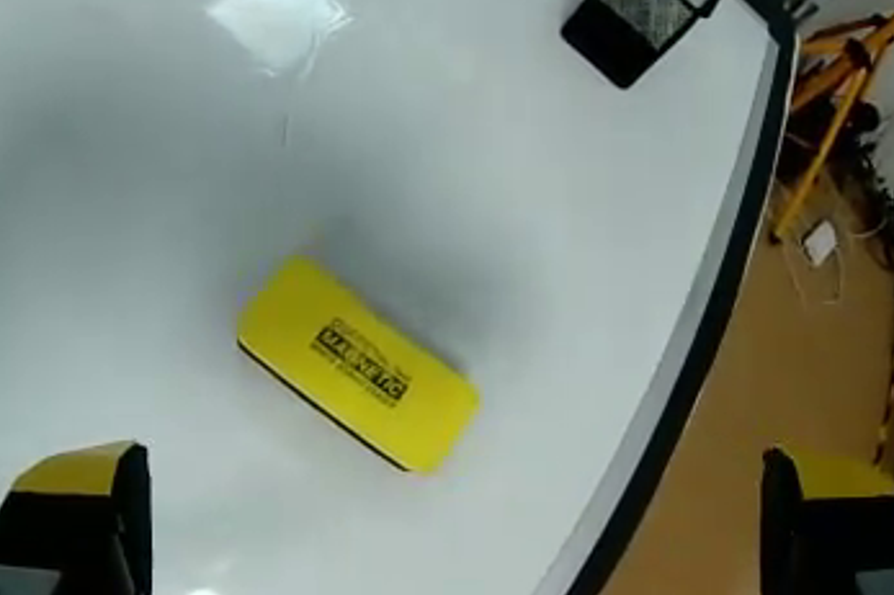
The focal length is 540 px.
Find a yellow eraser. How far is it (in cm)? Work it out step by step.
Pixel: (307, 330)
Edge pixels: (261, 292), (452, 441)
Size in pixels = √((452 - 261)² + (441 - 292)²) = 242 px
Actual size ≈ 10.7 cm
Distance from the camera = focal length × actual size / size in pixels = 540 × 10.7 / 242 = 23.9 cm
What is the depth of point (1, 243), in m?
0.209
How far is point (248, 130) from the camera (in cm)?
28.4
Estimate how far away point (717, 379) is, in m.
1.306
